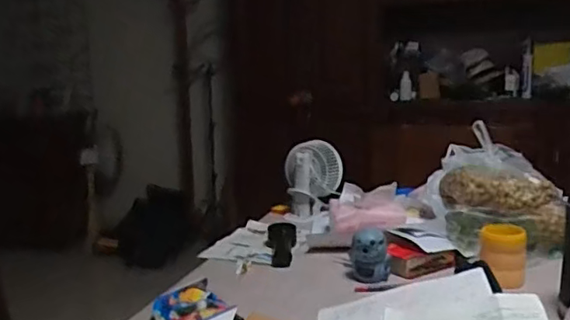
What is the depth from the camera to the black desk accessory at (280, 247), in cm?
116.9
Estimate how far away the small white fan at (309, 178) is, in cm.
142.4
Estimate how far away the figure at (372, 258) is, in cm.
102.4
